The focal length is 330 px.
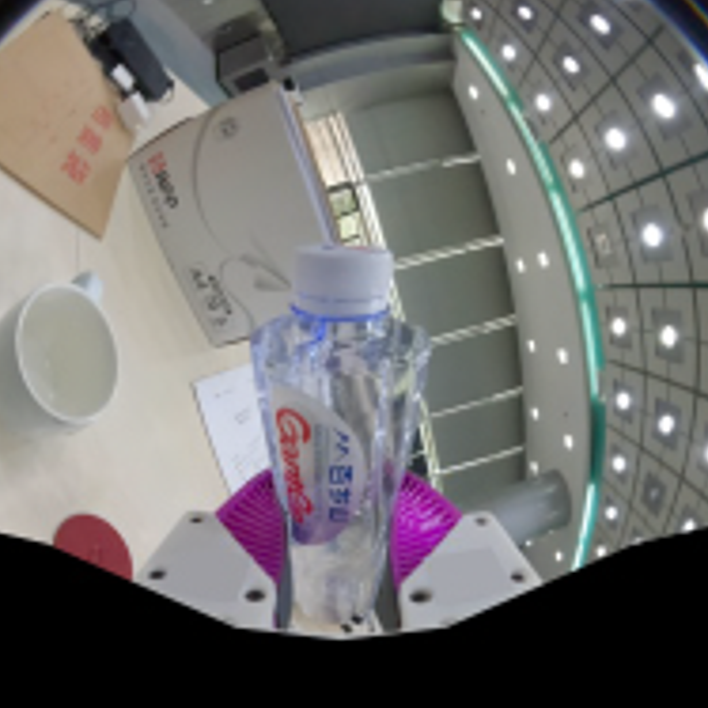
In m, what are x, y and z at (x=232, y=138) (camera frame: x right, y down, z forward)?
(-0.138, -0.248, 0.303)

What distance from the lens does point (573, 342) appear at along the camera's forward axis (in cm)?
326.4

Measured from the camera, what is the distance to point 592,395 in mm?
2997

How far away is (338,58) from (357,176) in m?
1.93

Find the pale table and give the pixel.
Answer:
[32, 240]

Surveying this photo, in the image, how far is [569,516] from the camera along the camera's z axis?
3.71 meters

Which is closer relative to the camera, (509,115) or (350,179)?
(509,115)

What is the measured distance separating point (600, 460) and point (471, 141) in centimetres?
486.1

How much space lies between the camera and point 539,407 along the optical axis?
4.72 metres

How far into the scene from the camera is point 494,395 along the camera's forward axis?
17.919 ft

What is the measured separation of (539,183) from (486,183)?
5.552 ft

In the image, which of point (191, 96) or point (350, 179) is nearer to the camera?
point (191, 96)

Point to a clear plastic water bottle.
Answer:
[338, 429]

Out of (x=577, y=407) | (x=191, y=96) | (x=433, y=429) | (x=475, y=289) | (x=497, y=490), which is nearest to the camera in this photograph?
(x=191, y=96)

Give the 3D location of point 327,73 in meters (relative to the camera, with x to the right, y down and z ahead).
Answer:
(-0.304, -3.581, 3.072)

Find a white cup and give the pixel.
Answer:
(58, 350)

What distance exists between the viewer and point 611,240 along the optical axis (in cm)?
201.0

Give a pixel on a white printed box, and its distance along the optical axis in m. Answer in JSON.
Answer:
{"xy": [221, 183], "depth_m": 0.332}

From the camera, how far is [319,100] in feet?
11.63

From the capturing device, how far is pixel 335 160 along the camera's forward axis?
443.2 cm

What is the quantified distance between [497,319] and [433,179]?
8.096 ft
